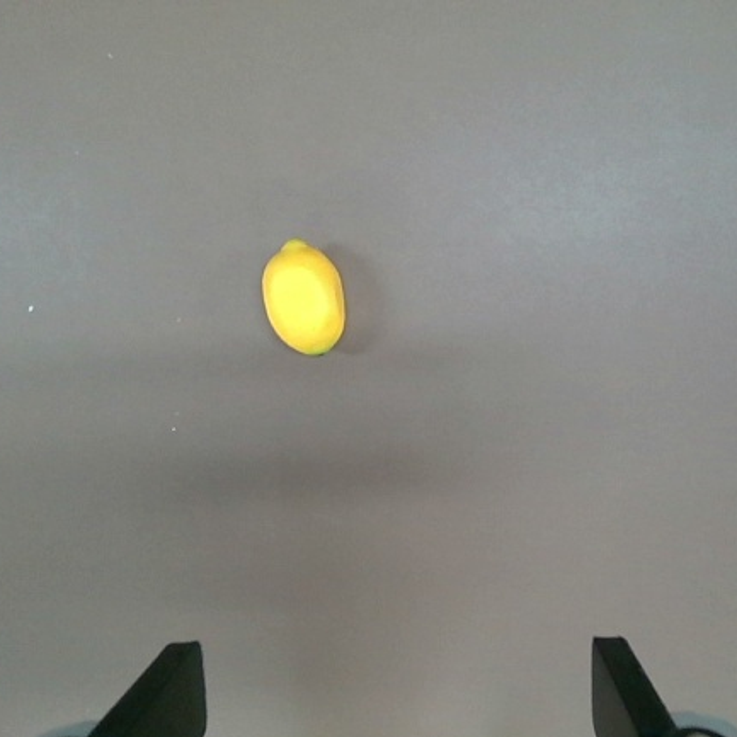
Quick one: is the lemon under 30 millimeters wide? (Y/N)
N.

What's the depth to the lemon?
The z-distance from the camera to the lemon is 502 millimeters.

